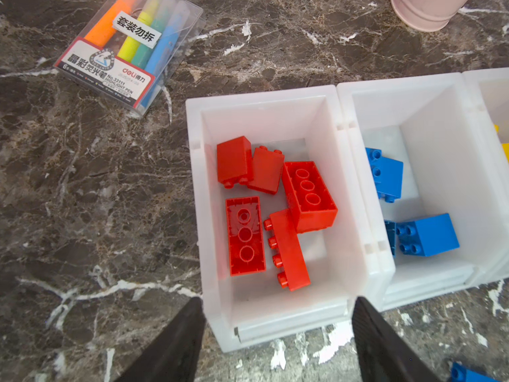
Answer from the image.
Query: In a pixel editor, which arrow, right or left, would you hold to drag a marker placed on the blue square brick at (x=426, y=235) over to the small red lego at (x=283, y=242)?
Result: left
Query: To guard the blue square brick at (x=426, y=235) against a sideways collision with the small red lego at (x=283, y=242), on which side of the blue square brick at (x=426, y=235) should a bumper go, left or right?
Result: left
